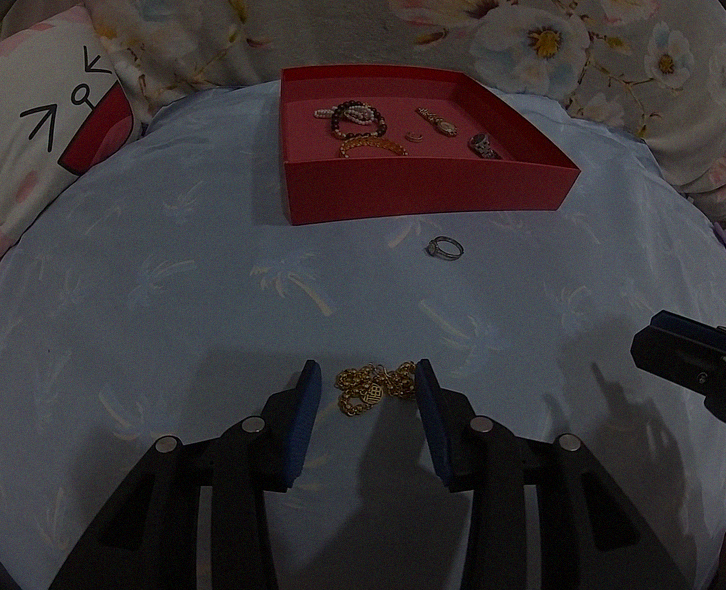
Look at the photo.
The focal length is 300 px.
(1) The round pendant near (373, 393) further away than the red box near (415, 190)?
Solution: no
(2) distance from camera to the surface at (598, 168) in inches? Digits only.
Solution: 11.8
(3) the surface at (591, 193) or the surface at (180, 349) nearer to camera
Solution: surface at (180, 349)
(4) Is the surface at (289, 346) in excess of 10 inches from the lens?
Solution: no
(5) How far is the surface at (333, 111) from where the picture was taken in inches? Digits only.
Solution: 10.6
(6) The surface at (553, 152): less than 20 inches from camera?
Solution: yes
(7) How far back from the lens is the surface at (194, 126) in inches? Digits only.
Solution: 11.0
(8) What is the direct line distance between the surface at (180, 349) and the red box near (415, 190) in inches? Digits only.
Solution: 6.7
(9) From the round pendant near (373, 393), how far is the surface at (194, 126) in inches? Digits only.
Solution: 13.9
